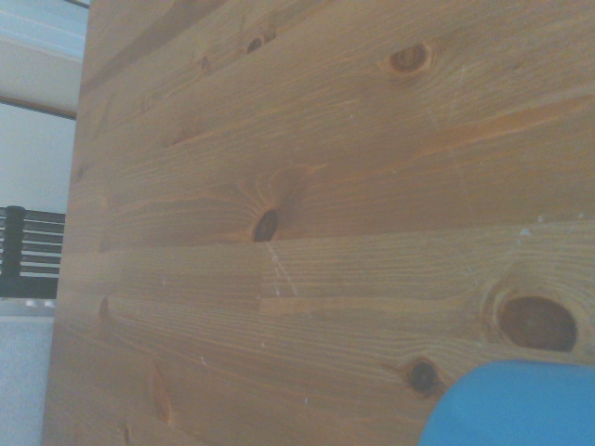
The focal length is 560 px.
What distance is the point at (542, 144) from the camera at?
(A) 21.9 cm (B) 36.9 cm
A
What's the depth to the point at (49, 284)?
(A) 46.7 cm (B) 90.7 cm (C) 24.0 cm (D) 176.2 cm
D
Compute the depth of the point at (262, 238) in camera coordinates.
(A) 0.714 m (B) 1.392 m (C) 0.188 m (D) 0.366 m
D
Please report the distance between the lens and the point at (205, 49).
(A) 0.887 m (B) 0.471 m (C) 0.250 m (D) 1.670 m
B
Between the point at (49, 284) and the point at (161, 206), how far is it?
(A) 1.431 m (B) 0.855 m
A
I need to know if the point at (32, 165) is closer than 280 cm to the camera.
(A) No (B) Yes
B
